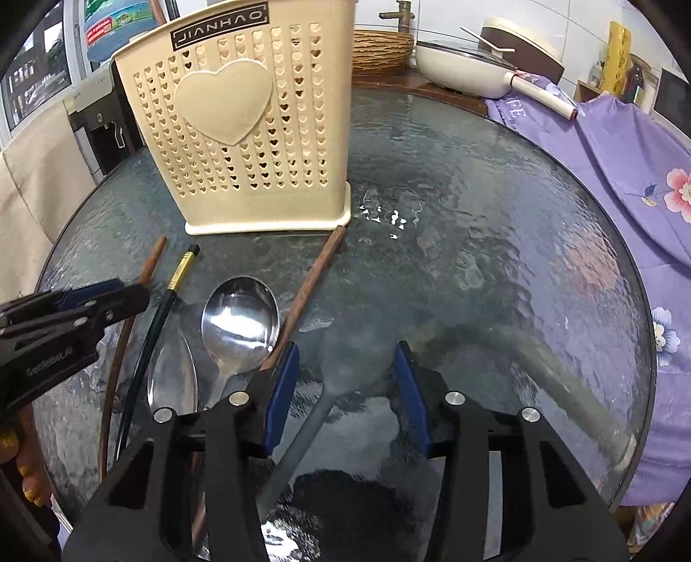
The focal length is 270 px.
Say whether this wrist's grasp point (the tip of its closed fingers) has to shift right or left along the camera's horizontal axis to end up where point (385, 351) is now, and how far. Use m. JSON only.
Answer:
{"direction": "right", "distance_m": 0.020}

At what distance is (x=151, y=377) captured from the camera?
11.1 cm

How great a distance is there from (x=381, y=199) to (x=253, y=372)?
6.42 inches

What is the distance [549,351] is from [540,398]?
33 mm

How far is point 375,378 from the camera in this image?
125 millimetres

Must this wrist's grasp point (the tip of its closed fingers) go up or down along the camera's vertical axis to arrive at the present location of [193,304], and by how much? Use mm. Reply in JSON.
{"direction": "up", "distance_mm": 20}

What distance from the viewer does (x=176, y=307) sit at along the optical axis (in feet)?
0.486

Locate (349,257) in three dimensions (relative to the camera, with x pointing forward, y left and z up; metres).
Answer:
(0.173, -0.002, 0.014)

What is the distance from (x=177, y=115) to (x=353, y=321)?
158 millimetres

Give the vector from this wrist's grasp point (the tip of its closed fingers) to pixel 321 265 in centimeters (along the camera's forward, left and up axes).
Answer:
(3.1, 1.5, 4.5)

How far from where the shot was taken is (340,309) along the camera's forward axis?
5.89 inches

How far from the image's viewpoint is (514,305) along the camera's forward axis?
0.150 m

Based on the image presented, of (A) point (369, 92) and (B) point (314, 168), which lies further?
(A) point (369, 92)

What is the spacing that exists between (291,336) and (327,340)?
0.064ft

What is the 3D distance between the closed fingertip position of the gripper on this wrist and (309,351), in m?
0.020

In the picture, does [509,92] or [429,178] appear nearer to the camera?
[429,178]

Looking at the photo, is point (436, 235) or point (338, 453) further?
point (436, 235)

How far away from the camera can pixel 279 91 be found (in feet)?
0.352

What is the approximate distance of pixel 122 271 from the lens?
16.7 centimetres

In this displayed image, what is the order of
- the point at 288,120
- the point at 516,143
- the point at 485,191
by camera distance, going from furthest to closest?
the point at 516,143, the point at 485,191, the point at 288,120

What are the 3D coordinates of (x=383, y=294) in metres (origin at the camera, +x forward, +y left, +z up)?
(0.156, -0.022, -0.009)

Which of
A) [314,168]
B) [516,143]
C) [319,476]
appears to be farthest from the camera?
[516,143]

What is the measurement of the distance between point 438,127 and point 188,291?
38.2 cm

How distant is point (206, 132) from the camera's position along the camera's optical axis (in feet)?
0.395

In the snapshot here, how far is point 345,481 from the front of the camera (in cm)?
9.4

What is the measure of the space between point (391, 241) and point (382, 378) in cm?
9.6

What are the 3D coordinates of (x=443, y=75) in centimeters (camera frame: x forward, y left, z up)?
(48.2, -24.3, 50.7)
